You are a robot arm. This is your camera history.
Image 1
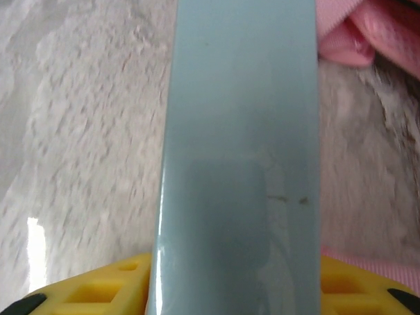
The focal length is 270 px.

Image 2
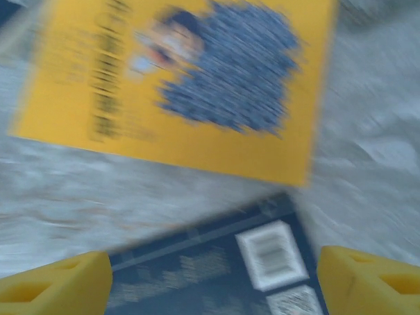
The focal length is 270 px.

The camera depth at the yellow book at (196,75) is 18.2 centimetres.
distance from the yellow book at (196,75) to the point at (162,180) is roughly 7.6 centimetres
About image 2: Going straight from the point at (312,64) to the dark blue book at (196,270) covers 14.9 centimetres.
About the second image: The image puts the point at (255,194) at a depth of 17.9 centimetres.
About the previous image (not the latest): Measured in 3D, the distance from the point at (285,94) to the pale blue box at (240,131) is 1.4 centimetres.
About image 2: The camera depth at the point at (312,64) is 16.9 centimetres.
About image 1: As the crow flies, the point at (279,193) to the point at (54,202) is 8.5 centimetres.
